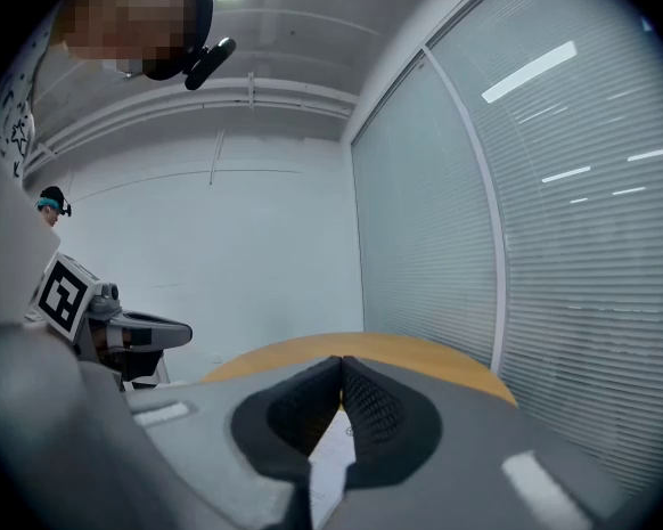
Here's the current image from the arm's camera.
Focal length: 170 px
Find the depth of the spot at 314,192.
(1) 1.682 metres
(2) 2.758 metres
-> (1) 1.682 metres
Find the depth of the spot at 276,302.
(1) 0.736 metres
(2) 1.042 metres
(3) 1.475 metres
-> (3) 1.475 metres
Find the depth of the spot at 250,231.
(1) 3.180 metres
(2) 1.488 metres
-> (2) 1.488 metres
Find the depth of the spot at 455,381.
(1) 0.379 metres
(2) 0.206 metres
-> (1) 0.379 metres
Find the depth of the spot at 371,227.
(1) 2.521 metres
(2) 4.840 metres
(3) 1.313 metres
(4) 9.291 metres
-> (3) 1.313 metres
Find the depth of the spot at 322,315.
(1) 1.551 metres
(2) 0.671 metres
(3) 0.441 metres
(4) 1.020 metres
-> (1) 1.551 metres
